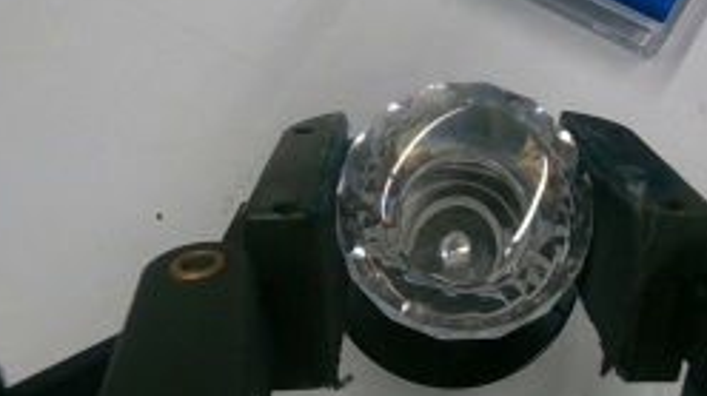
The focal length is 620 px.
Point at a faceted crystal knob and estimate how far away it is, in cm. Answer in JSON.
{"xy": [460, 189], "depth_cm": 9.5}
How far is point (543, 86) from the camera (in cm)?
15.8
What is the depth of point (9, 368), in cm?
15.0
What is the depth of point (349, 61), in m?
0.164
